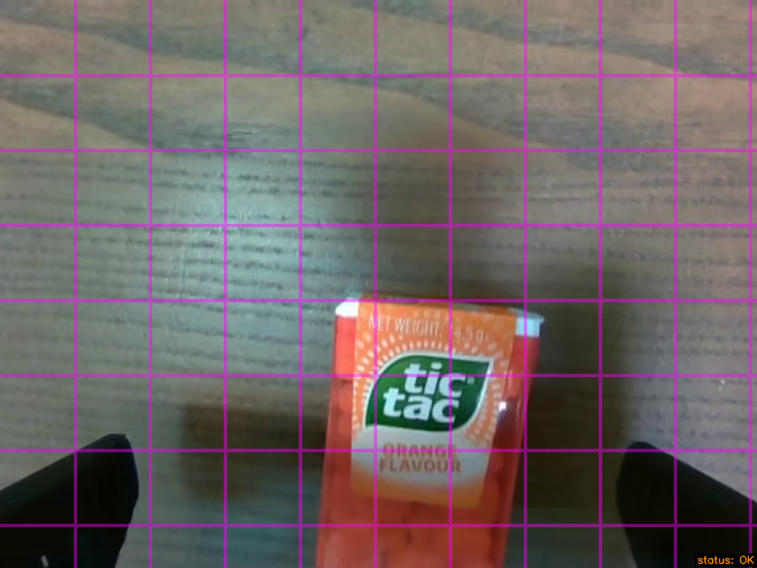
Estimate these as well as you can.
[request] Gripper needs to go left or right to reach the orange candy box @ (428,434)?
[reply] My answer: right.
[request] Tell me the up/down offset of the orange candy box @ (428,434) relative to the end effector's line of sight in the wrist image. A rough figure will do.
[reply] Around 1 cm up, I think.
